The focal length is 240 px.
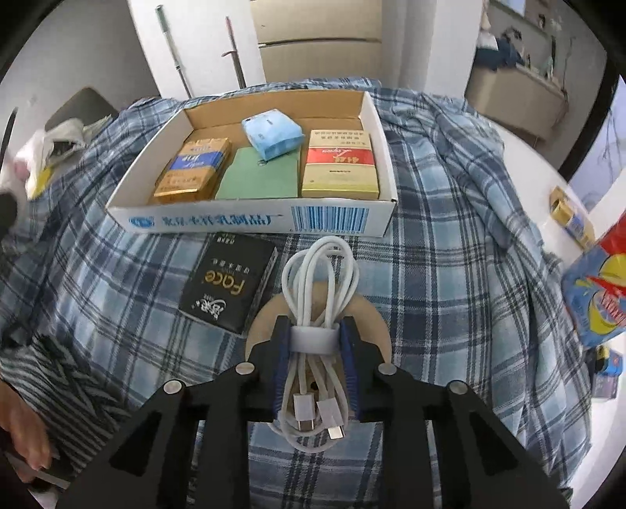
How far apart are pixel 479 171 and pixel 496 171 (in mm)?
18

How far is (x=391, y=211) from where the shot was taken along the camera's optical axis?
0.145 m

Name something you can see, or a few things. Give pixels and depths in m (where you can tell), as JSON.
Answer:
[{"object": "round wooden coaster", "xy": [371, 325], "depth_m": 0.127}, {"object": "light-blue tissue pack", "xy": [273, 132], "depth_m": 0.198}, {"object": "open box", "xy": [249, 221], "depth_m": 0.164}, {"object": "coiled white USB cable", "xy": [317, 297]}, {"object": "blue snack bag", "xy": [598, 289]}, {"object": "blue plaid cloth", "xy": [450, 273], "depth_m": 0.157}]

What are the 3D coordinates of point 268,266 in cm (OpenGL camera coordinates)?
(-2.8, -0.3, -15.2)

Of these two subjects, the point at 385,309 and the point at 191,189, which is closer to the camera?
the point at 385,309

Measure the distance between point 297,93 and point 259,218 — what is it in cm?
18.4

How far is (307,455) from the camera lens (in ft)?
0.351

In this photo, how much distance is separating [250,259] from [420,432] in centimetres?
12.8

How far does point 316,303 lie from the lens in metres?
0.123

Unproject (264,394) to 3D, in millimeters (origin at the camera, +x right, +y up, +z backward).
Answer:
(-15, -42, -68)

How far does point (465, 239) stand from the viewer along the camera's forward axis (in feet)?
0.551

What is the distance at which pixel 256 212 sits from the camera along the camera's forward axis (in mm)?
154

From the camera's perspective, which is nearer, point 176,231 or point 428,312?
point 428,312

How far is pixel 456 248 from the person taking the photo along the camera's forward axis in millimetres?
167

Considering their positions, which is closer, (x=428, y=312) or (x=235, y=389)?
(x=235, y=389)

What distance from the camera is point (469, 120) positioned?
0.197 m

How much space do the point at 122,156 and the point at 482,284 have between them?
0.454m

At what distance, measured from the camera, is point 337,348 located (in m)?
0.108
